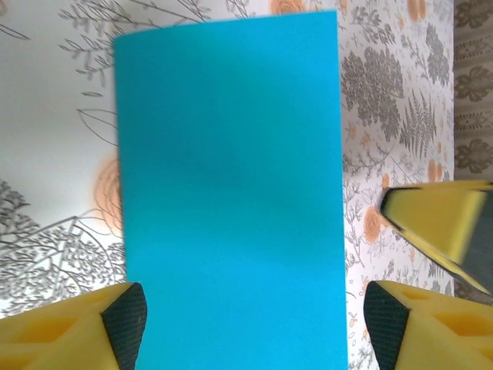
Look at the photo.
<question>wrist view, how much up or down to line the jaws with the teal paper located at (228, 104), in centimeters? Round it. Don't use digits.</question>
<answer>up five centimetres</answer>
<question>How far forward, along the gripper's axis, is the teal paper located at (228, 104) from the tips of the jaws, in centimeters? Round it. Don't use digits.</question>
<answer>seven centimetres</answer>
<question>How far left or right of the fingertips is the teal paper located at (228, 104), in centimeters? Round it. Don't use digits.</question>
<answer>left one centimetre</answer>
